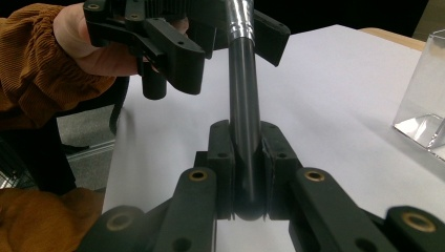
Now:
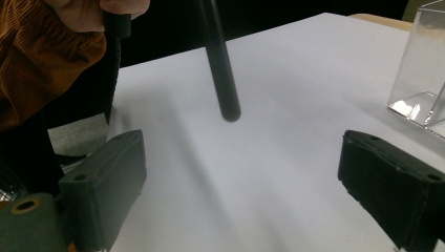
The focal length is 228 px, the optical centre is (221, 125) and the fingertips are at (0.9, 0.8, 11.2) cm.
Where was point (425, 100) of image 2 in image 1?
[431, 122]
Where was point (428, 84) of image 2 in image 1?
[435, 107]
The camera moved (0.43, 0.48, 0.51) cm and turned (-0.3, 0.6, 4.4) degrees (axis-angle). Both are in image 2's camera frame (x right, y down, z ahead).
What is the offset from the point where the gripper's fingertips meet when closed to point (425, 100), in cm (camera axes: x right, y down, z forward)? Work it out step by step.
In image 1: (431, 122)
Lens distortion: small
Corrected for the turn = (431, 122) rotated by (0.3, -0.6, -4.4) degrees = (426, 105)
Shift in y = 105 - 100 = 5 px, too small to triangulate
Depth by eye ≈ 20.1 cm
Right of the camera ≈ 18.2 cm
Down from the camera ≈ -2.3 cm
From the fingertips = (right, down, depth) - fingertips = (18.2, -2.3, 20.1) - (0.9, 0.8, 11.2) = (17.3, -3.1, 8.9) cm
Would closing now pinch that exact spot? no
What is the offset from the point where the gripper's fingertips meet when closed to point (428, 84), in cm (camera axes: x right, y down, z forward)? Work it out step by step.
In image 1: (435, 107)
Lens distortion: small
Corrected for the turn = (435, 107) rotated by (0.3, -0.6, -4.4) degrees = (429, 90)
Shift in y = 90 - 84 = 6 px, too small to triangulate
Depth by eye ≈ 19.5 cm
Right of the camera ≈ 17.9 cm
Down from the camera ≈ -3.6 cm
From the fingertips = (right, down, depth) - fingertips = (17.9, -3.6, 19.5) - (0.9, 0.8, 11.2) = (17.0, -4.4, 8.3) cm
Would closing now pinch that exact spot? no
